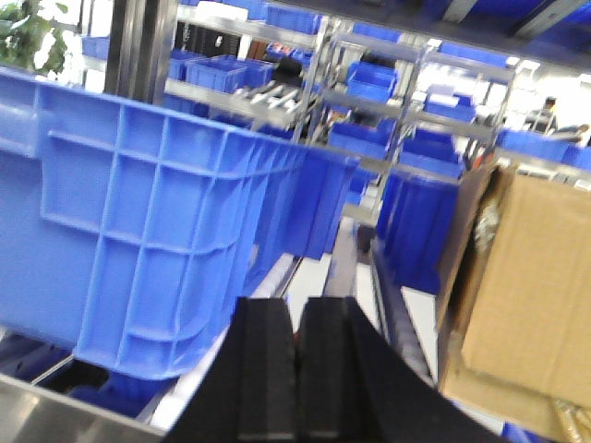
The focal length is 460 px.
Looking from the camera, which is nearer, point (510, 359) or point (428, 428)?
point (428, 428)

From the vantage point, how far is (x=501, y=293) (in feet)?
1.189

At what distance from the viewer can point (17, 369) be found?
12.84 inches

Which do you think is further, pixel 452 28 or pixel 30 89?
pixel 452 28

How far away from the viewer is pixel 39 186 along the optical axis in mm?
278

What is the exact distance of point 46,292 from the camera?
0.290 meters

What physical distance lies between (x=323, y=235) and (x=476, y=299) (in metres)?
0.354

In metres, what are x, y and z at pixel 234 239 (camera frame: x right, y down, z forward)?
(-0.048, 0.025, 0.333)

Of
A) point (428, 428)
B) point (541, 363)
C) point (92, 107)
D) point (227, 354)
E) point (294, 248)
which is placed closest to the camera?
point (428, 428)

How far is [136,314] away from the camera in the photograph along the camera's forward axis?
285mm

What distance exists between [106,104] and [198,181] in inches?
2.69

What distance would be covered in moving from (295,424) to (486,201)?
349 millimetres

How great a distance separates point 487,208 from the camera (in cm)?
37.3

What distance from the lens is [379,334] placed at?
9.4 cm

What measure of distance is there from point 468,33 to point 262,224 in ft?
2.458

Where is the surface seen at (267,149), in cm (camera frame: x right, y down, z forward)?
(-2.6, -4.6, 36.5)

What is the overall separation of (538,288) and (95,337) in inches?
12.82

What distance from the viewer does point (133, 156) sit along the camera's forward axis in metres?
0.264

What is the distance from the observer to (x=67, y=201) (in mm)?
278

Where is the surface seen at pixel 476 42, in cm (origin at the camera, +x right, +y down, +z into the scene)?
(38.0, -35.1, 97.7)

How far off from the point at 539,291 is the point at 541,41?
2.677 feet

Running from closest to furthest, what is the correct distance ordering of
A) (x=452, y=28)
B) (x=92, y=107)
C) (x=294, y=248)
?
(x=92, y=107), (x=294, y=248), (x=452, y=28)

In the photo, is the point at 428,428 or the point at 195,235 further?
the point at 195,235
